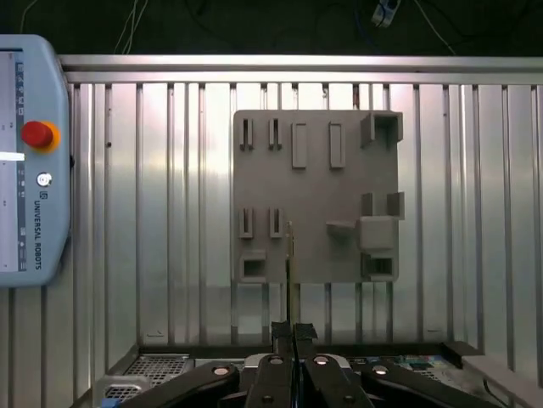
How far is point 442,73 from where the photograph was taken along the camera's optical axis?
1.440 ft

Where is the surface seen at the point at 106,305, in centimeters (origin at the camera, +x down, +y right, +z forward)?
(12.2, -20.6, 42.1)

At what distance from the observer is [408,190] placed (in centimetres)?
43.3

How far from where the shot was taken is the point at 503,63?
44.0 centimetres

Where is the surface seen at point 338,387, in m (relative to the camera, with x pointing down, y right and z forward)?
(0.049, 0.019, 0.092)

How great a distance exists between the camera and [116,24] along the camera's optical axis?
1.275 m

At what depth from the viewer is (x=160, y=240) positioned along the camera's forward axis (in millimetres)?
425

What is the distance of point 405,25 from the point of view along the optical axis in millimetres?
1294

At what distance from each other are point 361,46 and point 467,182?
3.415 feet

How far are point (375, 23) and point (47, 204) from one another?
1329mm

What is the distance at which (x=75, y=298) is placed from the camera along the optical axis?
420 millimetres

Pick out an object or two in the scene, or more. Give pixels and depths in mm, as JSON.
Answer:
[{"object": "teach pendant", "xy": [30, 162], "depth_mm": 388}, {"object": "plate", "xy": [314, 182], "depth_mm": 423}]

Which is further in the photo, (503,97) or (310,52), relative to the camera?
(310,52)

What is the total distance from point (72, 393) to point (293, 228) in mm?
342

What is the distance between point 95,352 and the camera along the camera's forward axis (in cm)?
41.8

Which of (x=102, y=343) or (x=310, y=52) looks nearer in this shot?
(x=102, y=343)

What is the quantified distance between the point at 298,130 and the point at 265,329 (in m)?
0.252

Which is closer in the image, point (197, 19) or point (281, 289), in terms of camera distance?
point (281, 289)
